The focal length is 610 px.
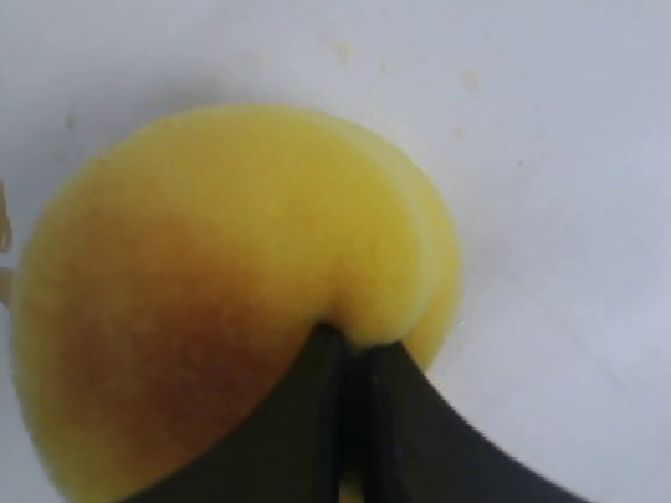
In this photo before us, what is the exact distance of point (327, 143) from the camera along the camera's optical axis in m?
0.12

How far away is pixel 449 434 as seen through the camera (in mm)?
78

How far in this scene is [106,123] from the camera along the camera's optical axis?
6.60 inches

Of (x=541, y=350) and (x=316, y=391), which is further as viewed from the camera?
(x=541, y=350)

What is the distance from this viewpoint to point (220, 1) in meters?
0.15

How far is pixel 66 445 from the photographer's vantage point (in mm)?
126

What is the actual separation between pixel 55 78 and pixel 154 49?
0.03m

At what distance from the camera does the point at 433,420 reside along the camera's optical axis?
82 millimetres

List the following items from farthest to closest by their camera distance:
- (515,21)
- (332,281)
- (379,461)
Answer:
(515,21)
(332,281)
(379,461)

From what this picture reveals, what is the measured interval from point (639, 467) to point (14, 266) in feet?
0.59

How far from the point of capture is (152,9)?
15.8 centimetres

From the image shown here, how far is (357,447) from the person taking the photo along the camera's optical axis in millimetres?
111

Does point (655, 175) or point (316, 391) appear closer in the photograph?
point (316, 391)

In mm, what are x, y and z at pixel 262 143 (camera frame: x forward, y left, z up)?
(123, 15, 22)

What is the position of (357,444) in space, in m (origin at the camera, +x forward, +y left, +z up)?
(0.111, -0.004, -0.034)

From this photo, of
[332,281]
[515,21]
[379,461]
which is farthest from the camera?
[515,21]

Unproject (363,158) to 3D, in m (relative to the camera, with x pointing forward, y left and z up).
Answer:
(0.126, -0.006, 0.019)

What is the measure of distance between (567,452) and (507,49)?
0.10m

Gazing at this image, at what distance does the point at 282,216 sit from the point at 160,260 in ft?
0.08

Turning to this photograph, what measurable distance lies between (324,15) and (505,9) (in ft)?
0.14

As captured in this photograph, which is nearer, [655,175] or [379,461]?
[379,461]

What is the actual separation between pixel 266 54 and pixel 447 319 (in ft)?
0.27

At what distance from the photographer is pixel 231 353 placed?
0.393 feet
